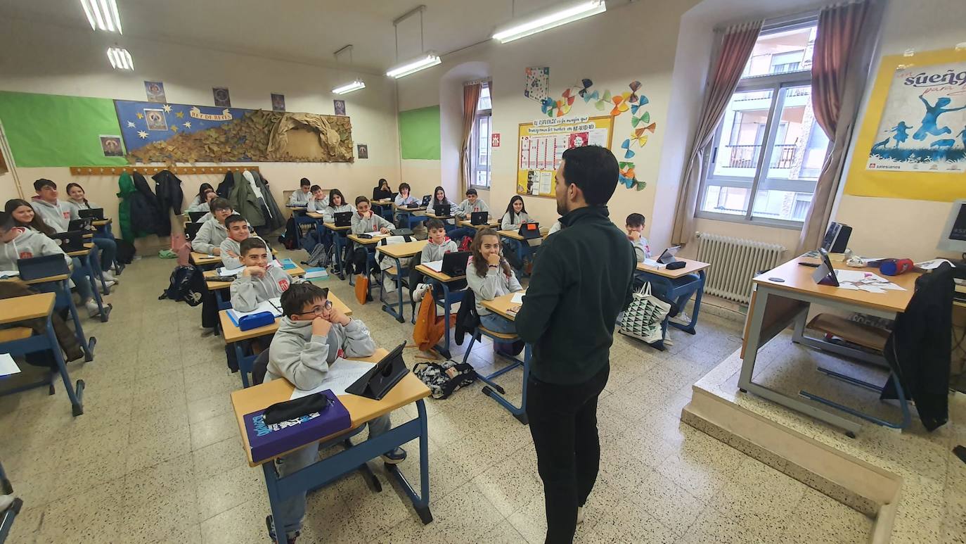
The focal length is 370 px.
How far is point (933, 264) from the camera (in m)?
2.639
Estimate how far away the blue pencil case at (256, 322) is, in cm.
200.0
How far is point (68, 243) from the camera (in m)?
3.479
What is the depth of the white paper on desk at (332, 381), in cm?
154.5
